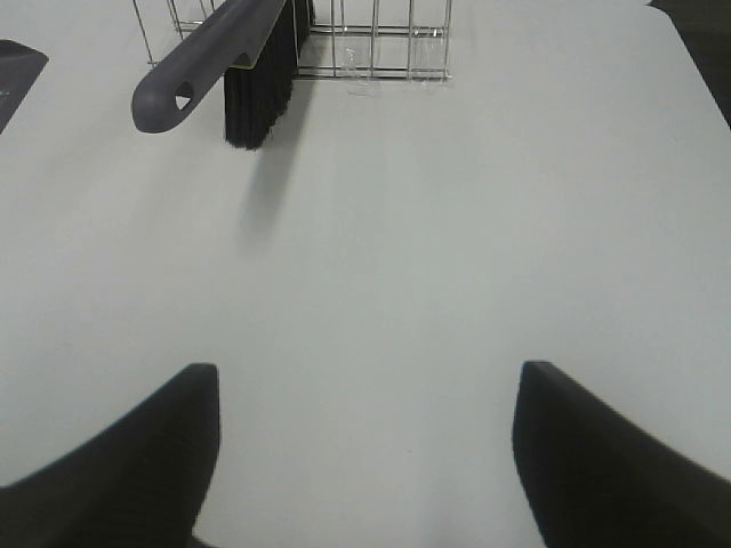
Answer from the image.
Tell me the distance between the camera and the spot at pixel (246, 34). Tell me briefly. About 402 mm from the camera.
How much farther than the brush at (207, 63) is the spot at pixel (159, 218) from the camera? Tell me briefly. Just about 103 mm.
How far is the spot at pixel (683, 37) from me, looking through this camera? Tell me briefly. Somewhere near 658 mm.
